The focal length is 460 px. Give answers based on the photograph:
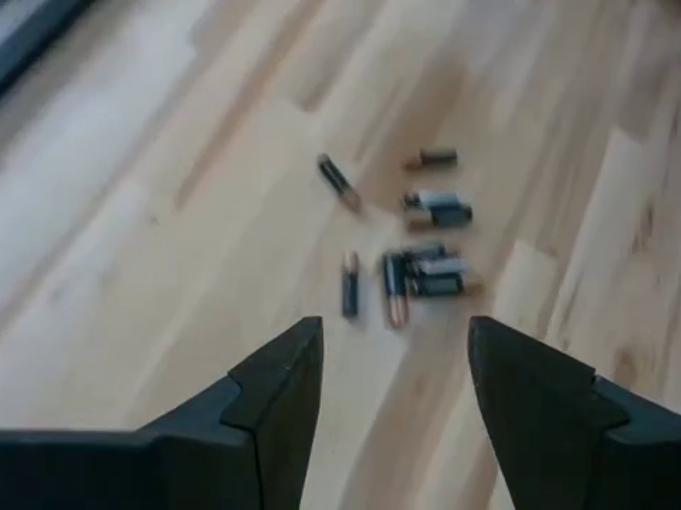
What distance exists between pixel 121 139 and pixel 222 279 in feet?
0.406

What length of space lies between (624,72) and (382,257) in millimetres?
296

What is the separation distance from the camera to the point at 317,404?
9.5 centimetres

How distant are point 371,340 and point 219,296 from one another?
103 millimetres

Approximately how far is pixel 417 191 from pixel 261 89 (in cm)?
14.1

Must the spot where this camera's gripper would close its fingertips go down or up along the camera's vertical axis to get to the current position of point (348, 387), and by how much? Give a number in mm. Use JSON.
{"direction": "down", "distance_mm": 65}

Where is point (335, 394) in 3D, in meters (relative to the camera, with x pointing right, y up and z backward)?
(-0.003, -0.089, -0.291)

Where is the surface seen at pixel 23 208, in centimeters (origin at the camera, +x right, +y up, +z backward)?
(-20.4, 3.0, -30.2)

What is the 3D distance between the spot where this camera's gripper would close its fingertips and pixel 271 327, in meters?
0.201

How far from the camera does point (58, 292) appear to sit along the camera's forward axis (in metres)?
0.290

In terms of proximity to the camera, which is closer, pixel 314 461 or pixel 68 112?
pixel 314 461

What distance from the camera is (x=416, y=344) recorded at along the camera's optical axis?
30.6 centimetres

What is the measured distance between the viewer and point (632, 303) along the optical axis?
13.22 inches

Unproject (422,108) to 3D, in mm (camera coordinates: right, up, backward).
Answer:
(65, 117, -365)

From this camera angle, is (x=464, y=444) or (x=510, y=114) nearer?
(x=464, y=444)

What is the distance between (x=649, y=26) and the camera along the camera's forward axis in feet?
1.403

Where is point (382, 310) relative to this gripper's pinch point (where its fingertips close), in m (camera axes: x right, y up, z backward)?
(0.014, -0.018, -0.202)

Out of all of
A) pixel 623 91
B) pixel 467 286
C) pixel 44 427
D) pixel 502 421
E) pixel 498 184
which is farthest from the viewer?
pixel 623 91

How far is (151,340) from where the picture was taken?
0.944ft

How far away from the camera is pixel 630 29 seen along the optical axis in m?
0.423

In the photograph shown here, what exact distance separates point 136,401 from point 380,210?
0.201 m

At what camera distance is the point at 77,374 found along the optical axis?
0.909 feet

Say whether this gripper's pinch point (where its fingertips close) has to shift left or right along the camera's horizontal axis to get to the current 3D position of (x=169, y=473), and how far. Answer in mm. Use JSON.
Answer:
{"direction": "left", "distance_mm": 28}

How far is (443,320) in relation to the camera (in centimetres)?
31.4

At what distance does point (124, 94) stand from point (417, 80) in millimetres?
223

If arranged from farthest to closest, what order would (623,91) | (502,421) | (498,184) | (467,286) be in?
(623,91) → (498,184) → (467,286) → (502,421)

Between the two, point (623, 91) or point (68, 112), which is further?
point (623, 91)
